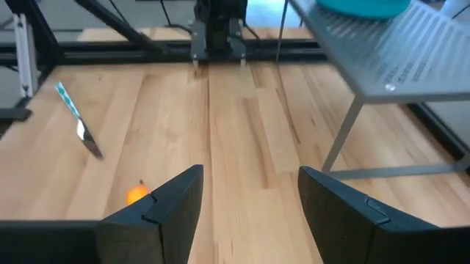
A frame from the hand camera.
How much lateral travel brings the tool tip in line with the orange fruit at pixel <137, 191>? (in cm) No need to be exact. 13 cm left to line up with the orange fruit at pixel <137, 191>.
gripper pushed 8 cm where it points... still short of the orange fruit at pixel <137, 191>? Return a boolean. true
